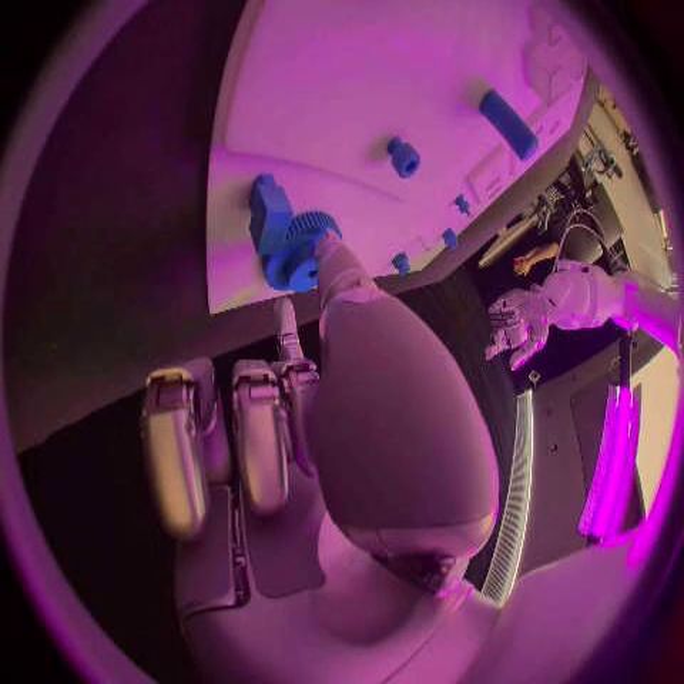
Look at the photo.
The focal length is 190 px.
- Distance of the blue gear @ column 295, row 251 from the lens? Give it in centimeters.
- 12cm
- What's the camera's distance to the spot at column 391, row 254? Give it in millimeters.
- 237mm
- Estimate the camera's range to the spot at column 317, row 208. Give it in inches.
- 4in
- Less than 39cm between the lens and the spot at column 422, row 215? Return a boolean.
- true
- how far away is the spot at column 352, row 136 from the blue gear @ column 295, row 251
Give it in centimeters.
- 7cm
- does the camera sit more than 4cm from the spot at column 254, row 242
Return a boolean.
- true
